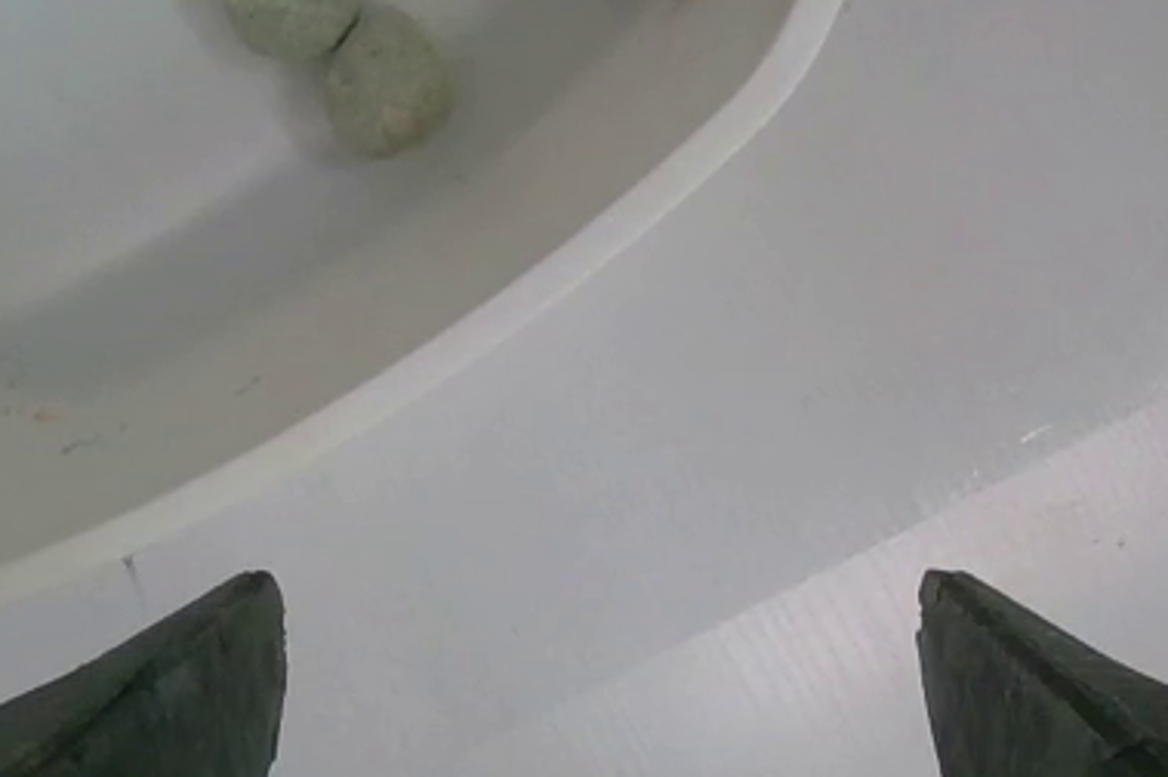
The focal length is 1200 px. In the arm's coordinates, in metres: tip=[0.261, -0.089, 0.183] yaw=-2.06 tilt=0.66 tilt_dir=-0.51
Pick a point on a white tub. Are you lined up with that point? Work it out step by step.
White tub: pixel (118, 294)
Where the gripper would land, going straight down: (596, 384)
Offset right in the picture ≈ -0.121 m
Offset up in the picture ≈ 0.026 m
Picture right, in the arm's axes = (cos(yaw), sin(yaw)) = (cos(-2.06), sin(-2.06)) = (-0.470, -0.883)
Picture up, in the arm's axes = (-sin(yaw), cos(yaw)) = (0.883, -0.470)
Move = offset right × picture right + offset up × picture up = -0.121 × (-0.470, -0.883) + 0.026 × (0.883, -0.470) = (0.080, 0.095) m
Goal = tip + move = (0.261, -0.089) + (0.080, 0.095) = (0.341, 0.006) m
Distance to move = √(0.080² + 0.095²) = 0.124 m
Lined up (within 0.02 m)? 0.124 ≥ 0.02, so no
